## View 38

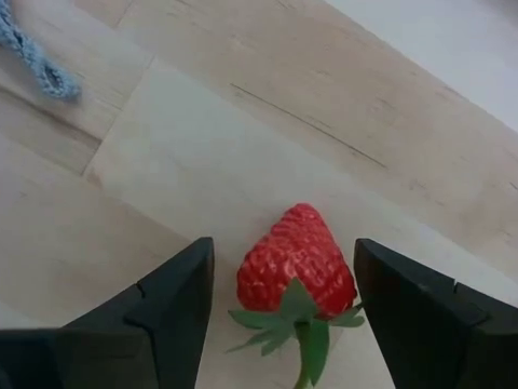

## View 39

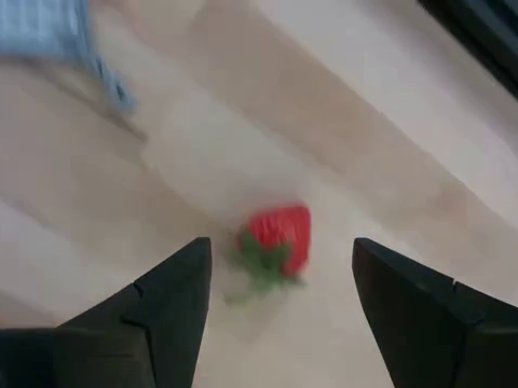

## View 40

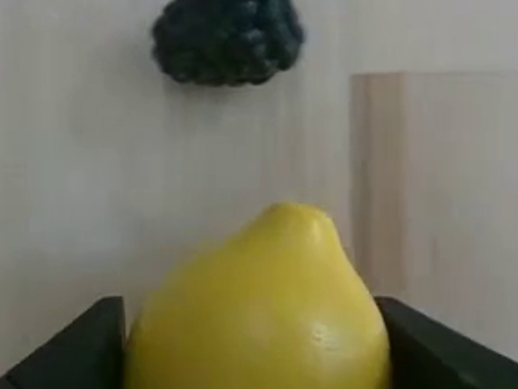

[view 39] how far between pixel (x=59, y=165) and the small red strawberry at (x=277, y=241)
That's roughly 10.2 cm.
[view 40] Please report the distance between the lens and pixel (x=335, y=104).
Estimated at 12.5 cm.
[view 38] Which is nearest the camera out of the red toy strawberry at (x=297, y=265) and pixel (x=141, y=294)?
Pixel (x=141, y=294) is closer.
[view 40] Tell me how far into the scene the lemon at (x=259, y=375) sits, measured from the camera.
About 8.1 cm from the camera.
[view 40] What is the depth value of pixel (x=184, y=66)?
Maybe 11.0 cm.
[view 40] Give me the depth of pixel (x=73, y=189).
Around 11.7 cm.
